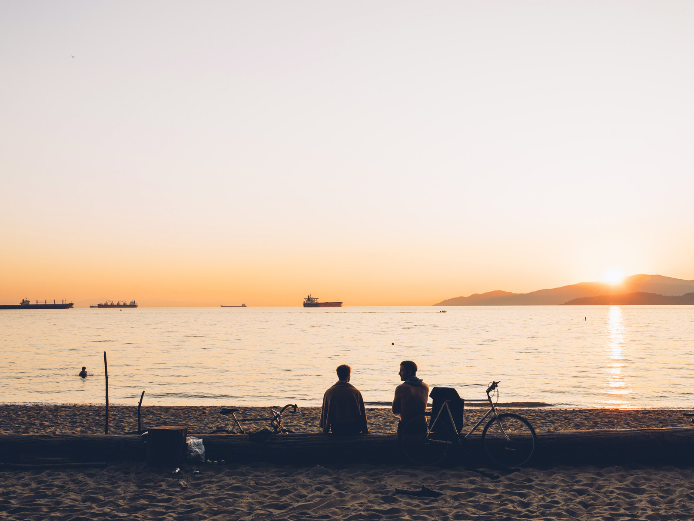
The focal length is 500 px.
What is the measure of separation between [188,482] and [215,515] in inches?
60.3

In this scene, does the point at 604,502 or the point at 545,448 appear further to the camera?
the point at 545,448

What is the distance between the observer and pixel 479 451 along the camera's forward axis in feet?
27.4

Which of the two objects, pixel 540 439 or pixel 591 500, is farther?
pixel 540 439

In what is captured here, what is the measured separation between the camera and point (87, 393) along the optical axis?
76.7 feet

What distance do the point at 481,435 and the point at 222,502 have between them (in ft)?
14.2

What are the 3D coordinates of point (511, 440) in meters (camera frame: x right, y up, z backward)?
(2.75, -3.01, -8.33)

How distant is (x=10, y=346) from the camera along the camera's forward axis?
5075cm

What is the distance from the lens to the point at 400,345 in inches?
2220

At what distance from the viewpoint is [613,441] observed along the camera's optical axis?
848 centimetres

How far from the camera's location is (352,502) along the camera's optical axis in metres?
6.81

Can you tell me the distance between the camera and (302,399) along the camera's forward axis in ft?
71.3

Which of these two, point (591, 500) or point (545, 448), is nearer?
point (591, 500)

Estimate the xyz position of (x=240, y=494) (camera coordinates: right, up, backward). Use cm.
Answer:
(-153, -334, -716)

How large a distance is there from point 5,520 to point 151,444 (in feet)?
7.90

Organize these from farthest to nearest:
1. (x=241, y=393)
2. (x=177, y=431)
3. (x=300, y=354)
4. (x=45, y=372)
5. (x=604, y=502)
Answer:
(x=300, y=354)
(x=45, y=372)
(x=241, y=393)
(x=177, y=431)
(x=604, y=502)

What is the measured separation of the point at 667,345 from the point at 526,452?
54395 millimetres

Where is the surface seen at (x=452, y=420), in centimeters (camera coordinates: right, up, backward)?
(168, -257, -800)

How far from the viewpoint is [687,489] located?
23.8 feet

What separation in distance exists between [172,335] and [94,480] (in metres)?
67.4

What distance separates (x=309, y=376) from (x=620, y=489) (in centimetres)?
2338

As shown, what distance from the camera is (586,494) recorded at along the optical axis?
23.3ft

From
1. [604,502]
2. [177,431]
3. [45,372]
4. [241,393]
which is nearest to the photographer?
[604,502]
